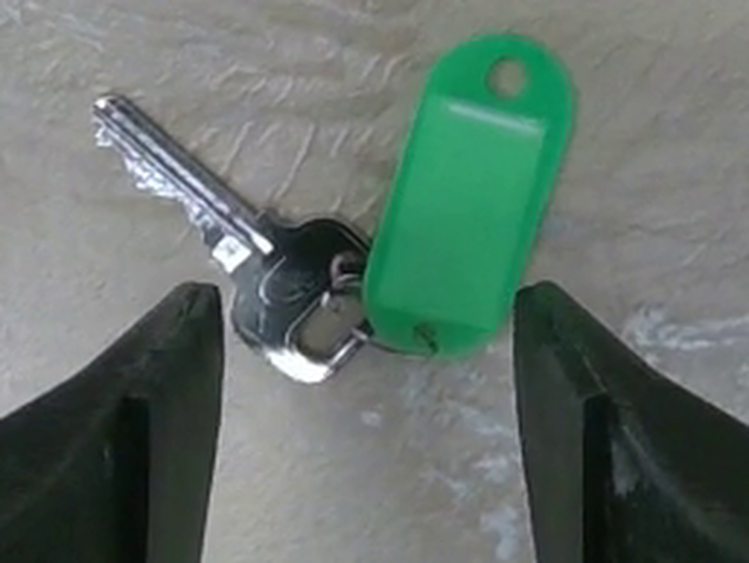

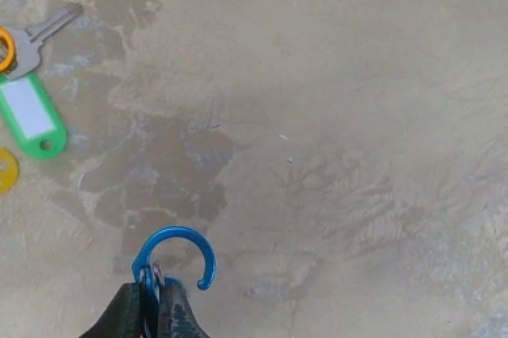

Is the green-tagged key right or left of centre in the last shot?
Left.
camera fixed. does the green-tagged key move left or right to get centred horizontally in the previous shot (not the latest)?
Left.
